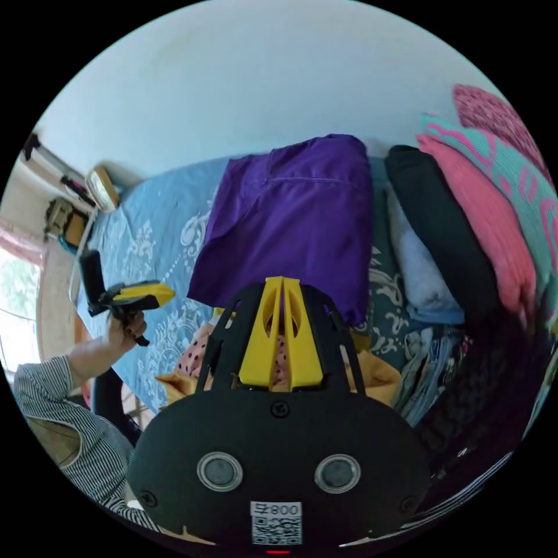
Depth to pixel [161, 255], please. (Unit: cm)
57.1cm
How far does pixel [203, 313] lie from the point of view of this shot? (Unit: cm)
47.4cm
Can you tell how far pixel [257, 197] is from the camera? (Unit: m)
0.360m
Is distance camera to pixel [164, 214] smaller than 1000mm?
Yes
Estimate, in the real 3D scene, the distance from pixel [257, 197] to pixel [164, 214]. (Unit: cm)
56.8cm
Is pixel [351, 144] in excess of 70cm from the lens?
No
